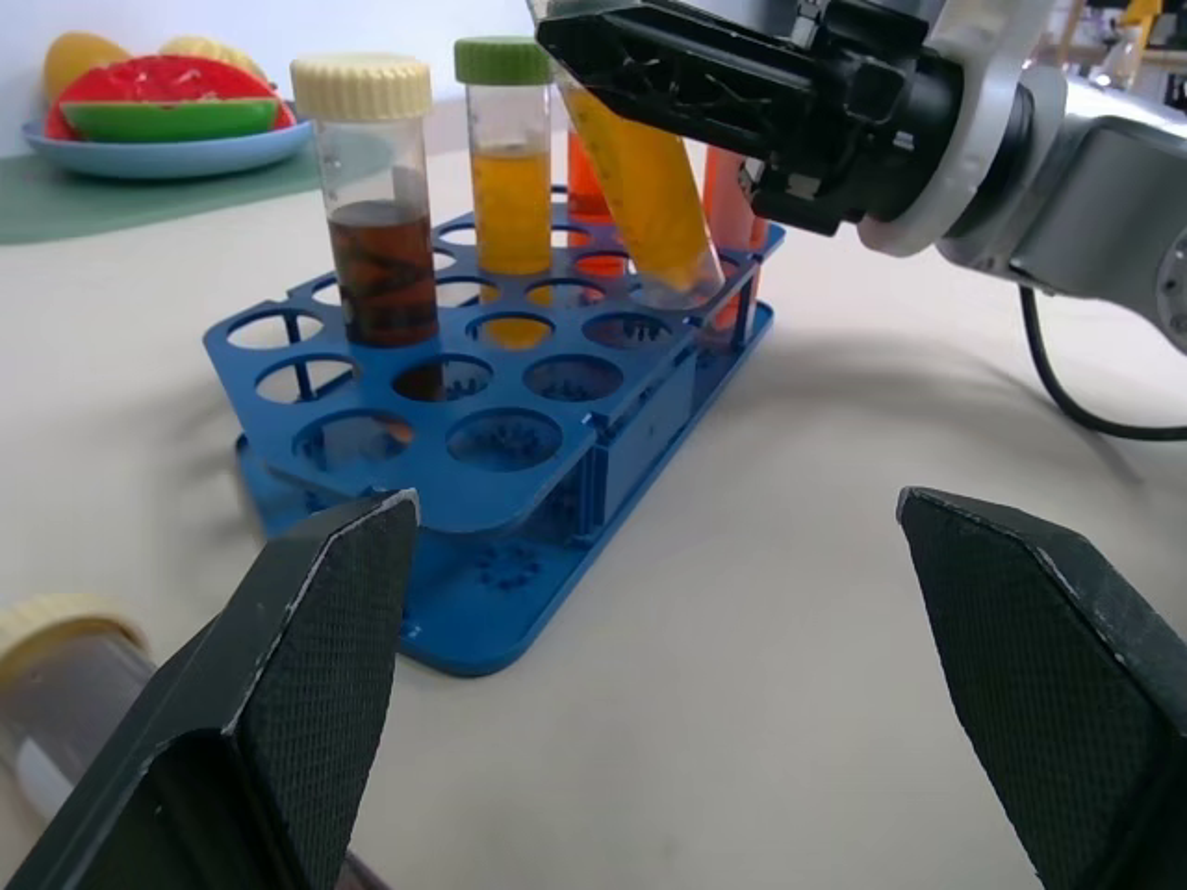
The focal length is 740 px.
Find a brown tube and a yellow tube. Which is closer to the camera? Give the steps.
Brown tube: at (381, 212), depth ≈ 19.4 cm
Yellow tube: at (640, 177), depth ≈ 21.9 cm
Comparison: 19.4 < 21.9
Closer: brown tube
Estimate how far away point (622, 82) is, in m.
0.19
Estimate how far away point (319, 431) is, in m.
0.19
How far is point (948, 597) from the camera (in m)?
0.09
